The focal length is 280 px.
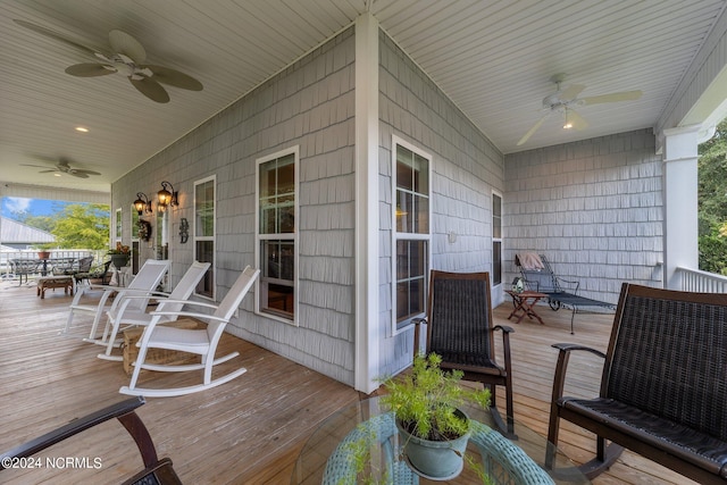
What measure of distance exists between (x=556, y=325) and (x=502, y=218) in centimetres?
261

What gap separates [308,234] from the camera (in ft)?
9.64

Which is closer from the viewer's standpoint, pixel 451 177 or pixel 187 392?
pixel 187 392

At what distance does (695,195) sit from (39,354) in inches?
328

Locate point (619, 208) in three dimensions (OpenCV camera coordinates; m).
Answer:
(4.71, -0.63, 5.09)

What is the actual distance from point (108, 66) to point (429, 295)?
3.77 m

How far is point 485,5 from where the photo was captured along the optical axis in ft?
7.87

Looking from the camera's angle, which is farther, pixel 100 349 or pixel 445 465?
pixel 100 349

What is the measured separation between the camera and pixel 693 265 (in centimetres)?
374

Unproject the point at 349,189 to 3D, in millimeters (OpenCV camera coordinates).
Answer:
(-132, -496, 2572)

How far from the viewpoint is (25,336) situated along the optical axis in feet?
12.1

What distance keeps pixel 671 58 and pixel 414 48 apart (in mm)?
2873

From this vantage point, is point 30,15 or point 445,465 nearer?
point 445,465

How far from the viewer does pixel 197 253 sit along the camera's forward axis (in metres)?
4.93

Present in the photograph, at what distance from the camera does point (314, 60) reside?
9.61 ft

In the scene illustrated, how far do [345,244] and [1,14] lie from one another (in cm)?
370

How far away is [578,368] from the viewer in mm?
2928

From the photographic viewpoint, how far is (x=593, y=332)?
161 inches

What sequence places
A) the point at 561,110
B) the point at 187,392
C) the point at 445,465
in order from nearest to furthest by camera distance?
1. the point at 445,465
2. the point at 187,392
3. the point at 561,110

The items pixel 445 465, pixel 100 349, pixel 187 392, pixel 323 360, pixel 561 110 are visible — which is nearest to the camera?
pixel 445 465

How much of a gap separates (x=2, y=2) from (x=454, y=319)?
477cm

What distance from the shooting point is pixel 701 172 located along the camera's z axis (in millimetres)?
8797

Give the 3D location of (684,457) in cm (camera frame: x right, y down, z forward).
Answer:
(131, 88, 113)
